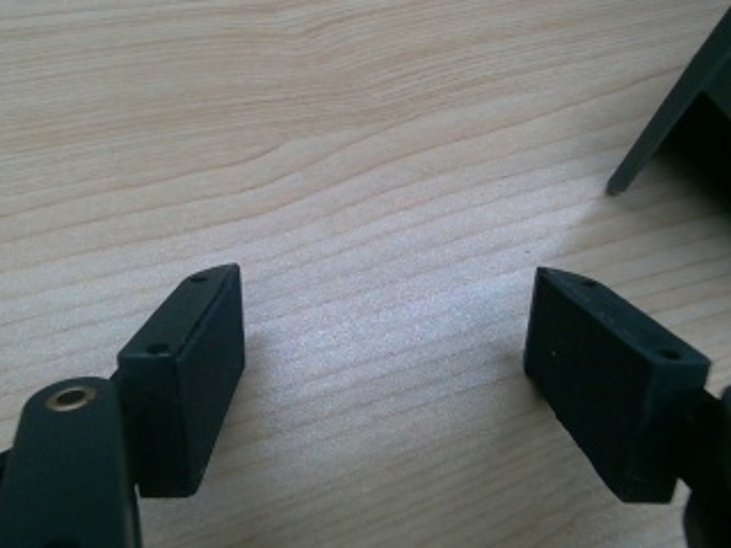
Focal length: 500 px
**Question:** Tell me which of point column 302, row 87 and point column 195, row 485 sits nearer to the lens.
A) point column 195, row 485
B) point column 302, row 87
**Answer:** A

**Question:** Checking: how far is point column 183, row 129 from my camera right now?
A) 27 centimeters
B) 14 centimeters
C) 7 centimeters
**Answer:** B

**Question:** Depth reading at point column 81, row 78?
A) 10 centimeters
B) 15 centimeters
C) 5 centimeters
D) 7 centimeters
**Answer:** B

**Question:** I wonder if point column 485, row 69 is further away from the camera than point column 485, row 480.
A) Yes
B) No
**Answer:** A

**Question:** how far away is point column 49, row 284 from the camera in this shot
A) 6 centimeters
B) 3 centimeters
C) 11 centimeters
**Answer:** C

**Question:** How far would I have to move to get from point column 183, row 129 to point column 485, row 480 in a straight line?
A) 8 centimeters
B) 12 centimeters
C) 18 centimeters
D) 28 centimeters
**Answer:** B

